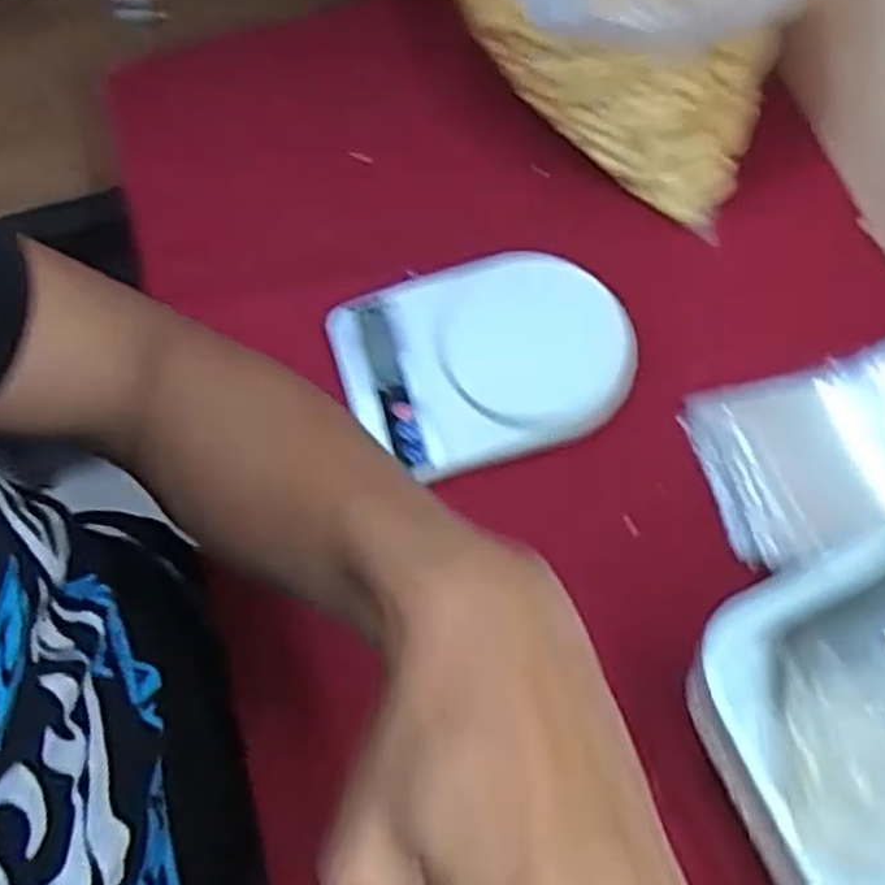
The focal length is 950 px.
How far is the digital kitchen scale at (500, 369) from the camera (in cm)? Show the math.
Edge pixels: (346, 402), (629, 316)
True size ≈ 19.0 cm
Size in pixels = √((629 − 346)² + (402 − 316)²) = 296 px
Distance = focal length × true size / size in pixels = 950 × 19.0 / 296 = 61.0 cm
